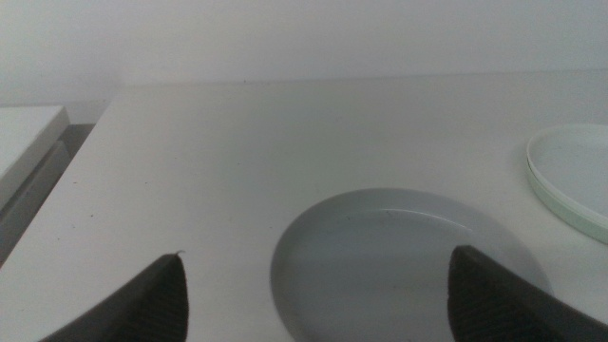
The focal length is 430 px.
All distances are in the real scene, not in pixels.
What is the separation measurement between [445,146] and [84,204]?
1.168ft

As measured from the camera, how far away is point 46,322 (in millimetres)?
282

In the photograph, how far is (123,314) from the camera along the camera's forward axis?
0.08m

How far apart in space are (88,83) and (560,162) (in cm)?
58.7

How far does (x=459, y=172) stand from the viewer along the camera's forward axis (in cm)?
41.6

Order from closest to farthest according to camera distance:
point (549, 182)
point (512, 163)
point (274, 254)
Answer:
point (274, 254), point (549, 182), point (512, 163)

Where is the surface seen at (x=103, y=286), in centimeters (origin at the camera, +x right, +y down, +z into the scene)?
(-14.6, 8.0, 30.6)

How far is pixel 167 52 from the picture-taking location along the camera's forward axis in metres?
0.58

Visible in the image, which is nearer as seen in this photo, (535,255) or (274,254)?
(274,254)

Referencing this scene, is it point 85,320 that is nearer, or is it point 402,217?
point 85,320

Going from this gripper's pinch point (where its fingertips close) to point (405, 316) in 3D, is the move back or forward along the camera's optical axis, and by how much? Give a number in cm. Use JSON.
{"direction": "forward", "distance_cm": 16.1}

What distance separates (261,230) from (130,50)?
0.36 meters

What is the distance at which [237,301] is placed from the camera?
293 millimetres

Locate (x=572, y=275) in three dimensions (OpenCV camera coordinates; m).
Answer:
(0.187, 0.073, 0.307)

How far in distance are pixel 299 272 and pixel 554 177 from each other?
0.27 metres

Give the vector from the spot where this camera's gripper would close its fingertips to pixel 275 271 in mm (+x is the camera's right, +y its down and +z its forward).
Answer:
(-27, 39, 177)

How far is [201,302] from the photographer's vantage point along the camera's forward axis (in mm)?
293

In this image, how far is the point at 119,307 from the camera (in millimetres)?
87

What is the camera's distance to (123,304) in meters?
0.09

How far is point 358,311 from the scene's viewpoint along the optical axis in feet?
0.93

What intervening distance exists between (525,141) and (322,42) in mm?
284

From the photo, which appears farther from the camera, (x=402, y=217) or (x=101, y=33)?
(x=101, y=33)

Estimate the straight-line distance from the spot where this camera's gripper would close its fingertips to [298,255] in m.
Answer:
0.20

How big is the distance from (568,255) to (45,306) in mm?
376

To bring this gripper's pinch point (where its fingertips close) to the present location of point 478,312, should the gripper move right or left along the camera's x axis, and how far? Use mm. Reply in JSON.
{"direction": "right", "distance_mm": 36}

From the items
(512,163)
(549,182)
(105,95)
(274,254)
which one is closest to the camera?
(274,254)

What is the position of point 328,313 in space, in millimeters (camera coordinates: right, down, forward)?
(13, 92, 282)
